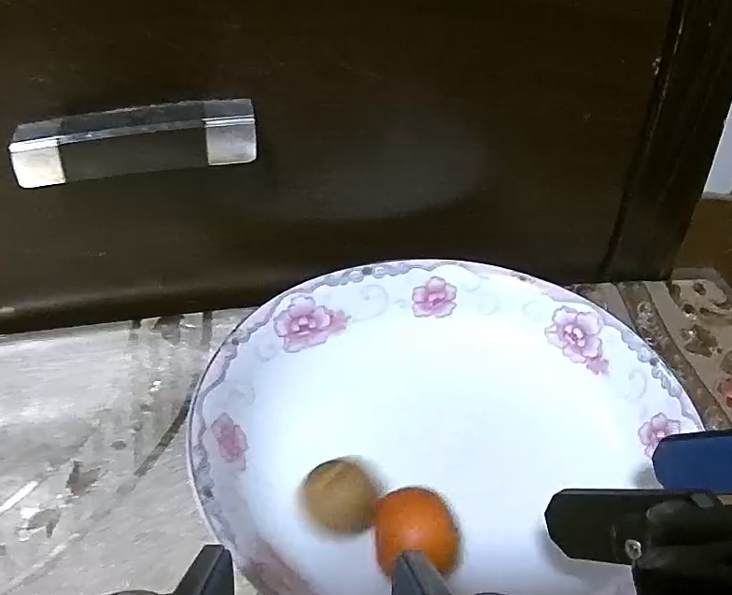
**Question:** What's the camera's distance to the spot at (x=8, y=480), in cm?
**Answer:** 22.6 centimeters.

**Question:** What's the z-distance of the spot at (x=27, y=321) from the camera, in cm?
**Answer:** 28.2 centimeters.

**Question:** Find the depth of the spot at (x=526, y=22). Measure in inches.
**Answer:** 10.1 inches.

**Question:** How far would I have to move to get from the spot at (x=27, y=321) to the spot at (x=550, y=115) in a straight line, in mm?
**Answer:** 244 millimeters.

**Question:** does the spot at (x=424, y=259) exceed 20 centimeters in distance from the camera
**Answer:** Yes.

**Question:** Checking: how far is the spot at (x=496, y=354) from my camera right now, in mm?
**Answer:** 283 millimeters.

